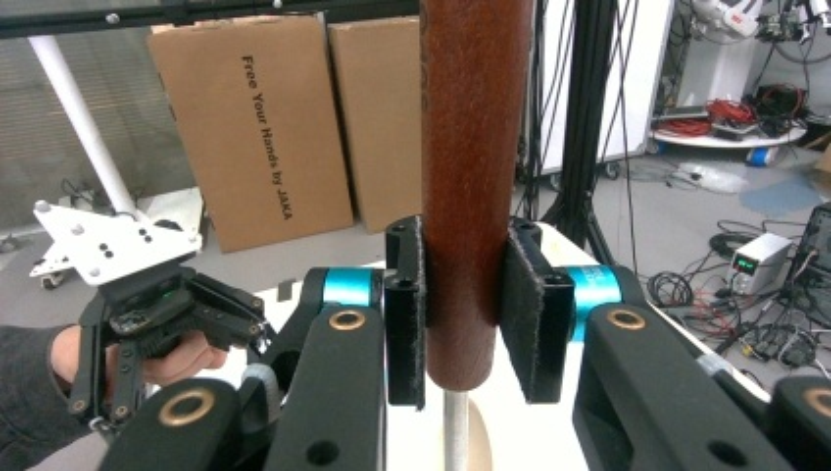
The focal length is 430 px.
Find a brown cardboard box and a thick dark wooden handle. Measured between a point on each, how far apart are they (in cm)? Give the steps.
Brown cardboard box: pixel (244, 69), depth ≈ 161.6 cm
Thick dark wooden handle: pixel (475, 30), depth ≈ 7.3 cm
Gap in the image plane ≈ 89.2 cm
Depth gap = 161.6 - 7.3 = 154.3 cm
Total distance = √(gap in the image plane² + depth gap²) = √(89.2² + 154.3²) = 178.2 cm
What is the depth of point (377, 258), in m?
1.83
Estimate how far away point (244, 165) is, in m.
1.78
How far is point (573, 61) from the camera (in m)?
1.28
